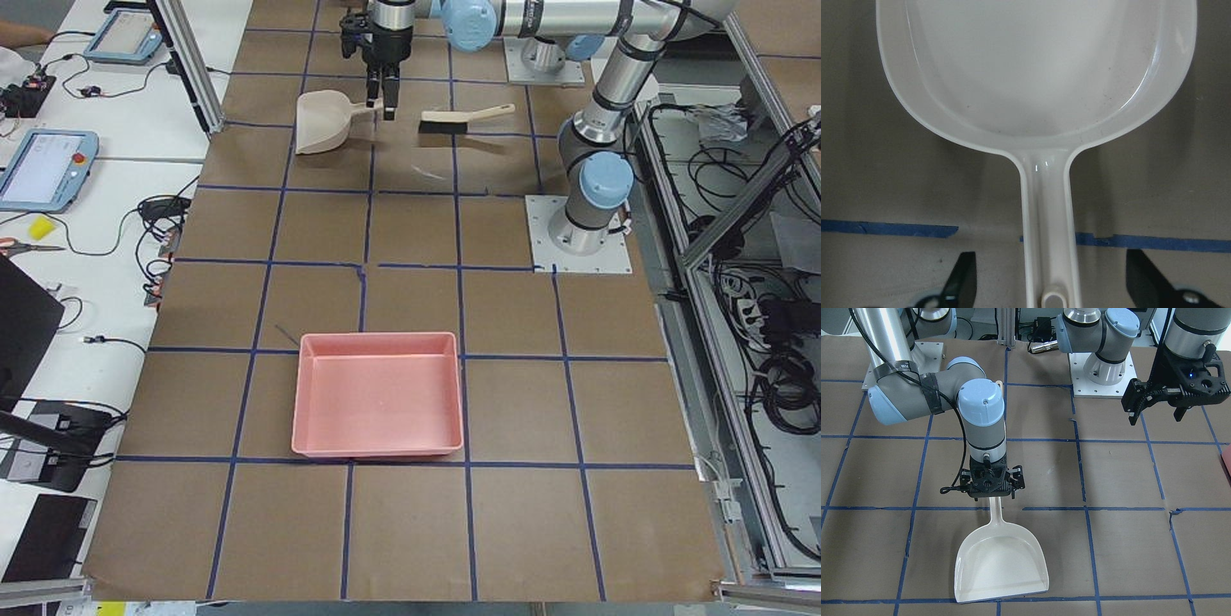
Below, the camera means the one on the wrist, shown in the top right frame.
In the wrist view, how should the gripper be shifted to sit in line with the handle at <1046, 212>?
0.0 in left, 0.9 in up
